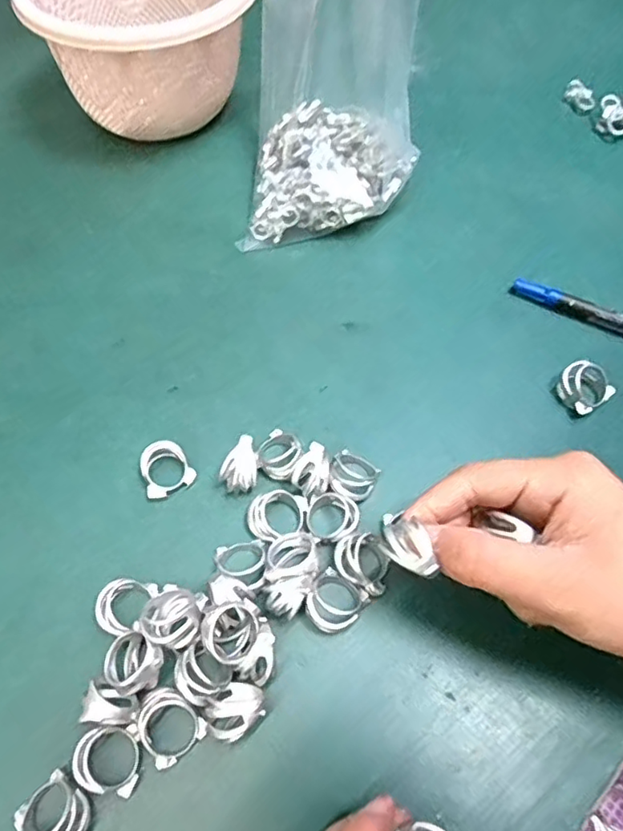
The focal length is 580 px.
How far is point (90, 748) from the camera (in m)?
0.216
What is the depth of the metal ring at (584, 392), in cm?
28.9
